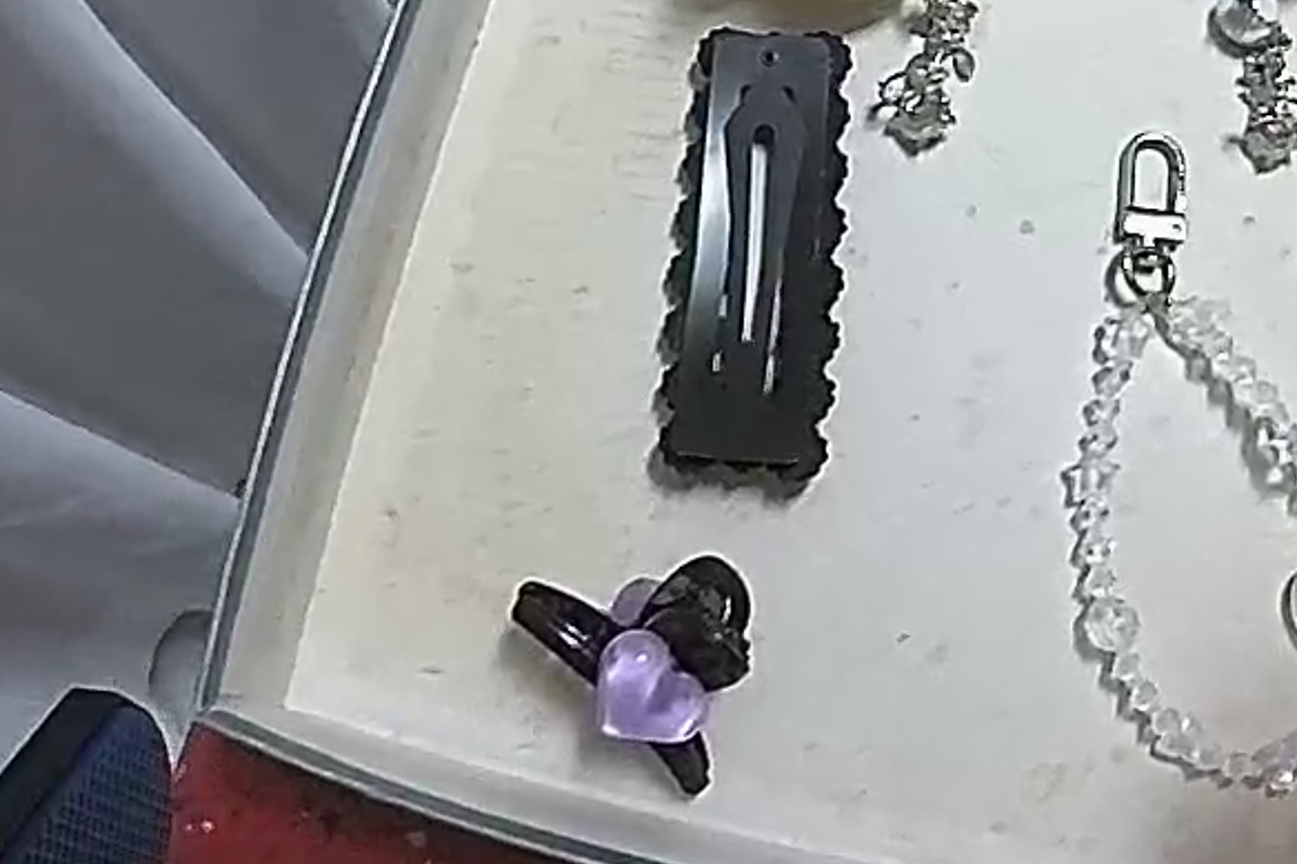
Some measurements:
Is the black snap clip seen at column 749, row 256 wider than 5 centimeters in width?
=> no
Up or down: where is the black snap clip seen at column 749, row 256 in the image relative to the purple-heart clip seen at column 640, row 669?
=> up
